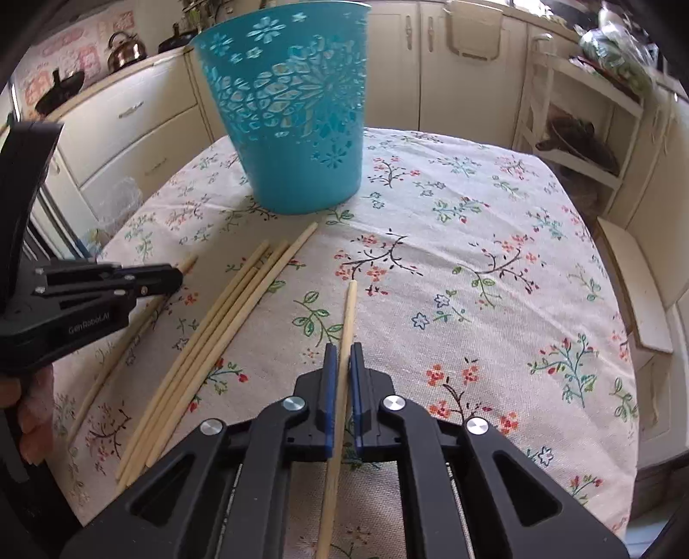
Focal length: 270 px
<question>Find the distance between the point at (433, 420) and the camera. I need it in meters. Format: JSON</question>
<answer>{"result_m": 0.067}</answer>
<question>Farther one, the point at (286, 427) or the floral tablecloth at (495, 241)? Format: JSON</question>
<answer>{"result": "floral tablecloth at (495, 241)"}</answer>
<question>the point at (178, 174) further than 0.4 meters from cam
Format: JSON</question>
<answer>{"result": false}</answer>
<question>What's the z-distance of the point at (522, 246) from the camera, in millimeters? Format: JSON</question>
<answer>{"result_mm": 162}</answer>
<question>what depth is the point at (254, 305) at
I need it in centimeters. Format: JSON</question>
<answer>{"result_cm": 15.0}</answer>
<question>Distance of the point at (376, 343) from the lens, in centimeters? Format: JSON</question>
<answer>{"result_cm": 13.1}</answer>
